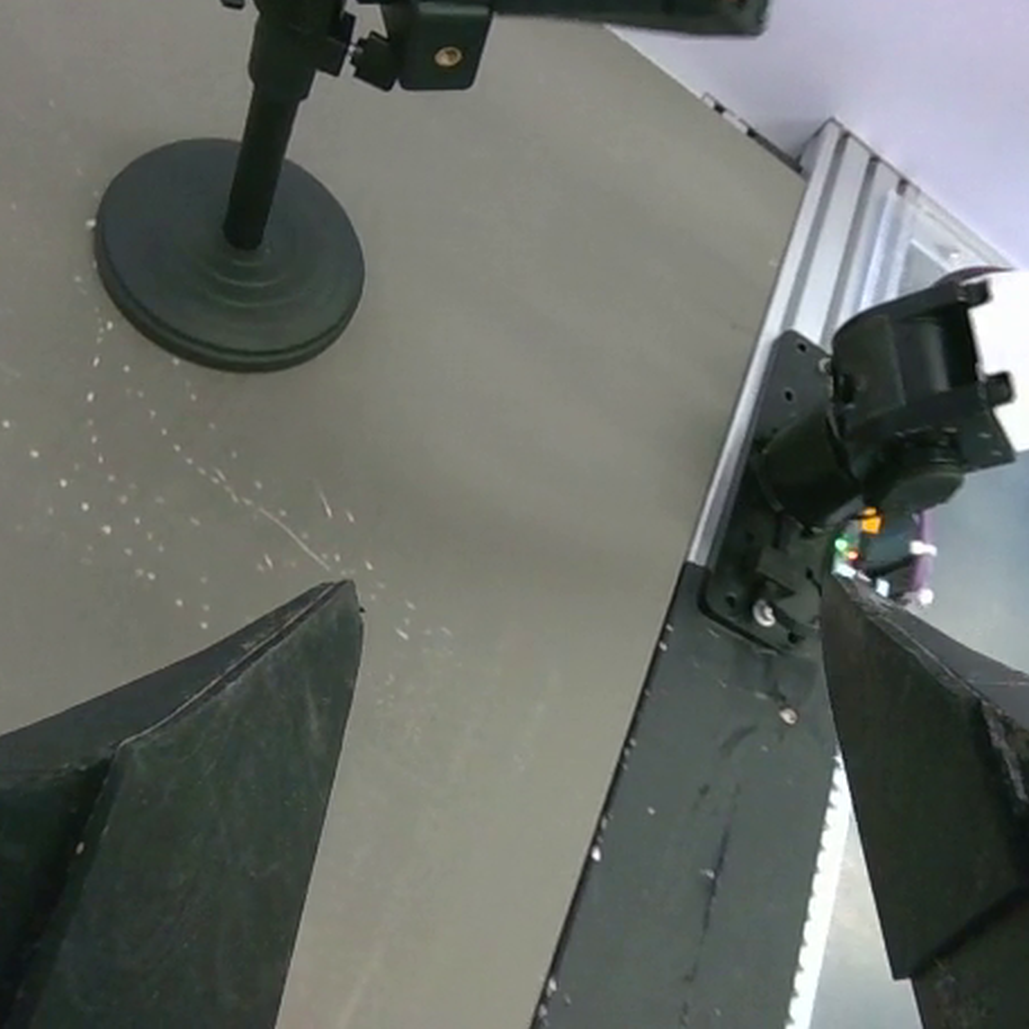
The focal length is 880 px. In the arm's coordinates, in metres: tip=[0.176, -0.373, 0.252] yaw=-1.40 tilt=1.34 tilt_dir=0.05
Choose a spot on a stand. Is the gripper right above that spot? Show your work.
Stand: pixel (230, 226)
Where the gripper would land: (322, 773)
Offset right in the picture ≈ -0.074 m
Offset up in the picture ≈ 0.214 m
Picture right, in the arm's axes = (cos(yaw), sin(yaw)) = (cos(-1.40), sin(-1.40)) = (0.170, -0.985)
Picture up, in the arm's axes = (-sin(yaw), cos(yaw)) = (0.985, 0.170)
Move = offset right · picture right + offset up · picture up = -0.074 · (0.170, -0.985) + 0.214 · (0.985, 0.170) = (0.198, 0.109) m
New position = tip + move = (0.176, -0.373) + (0.198, 0.109) = (0.374, -0.264) m
Distance to move = √(0.198² + 0.109²) = 0.226 m
Lined up (within 0.02 m)? 0.226 ≥ 0.02, so no
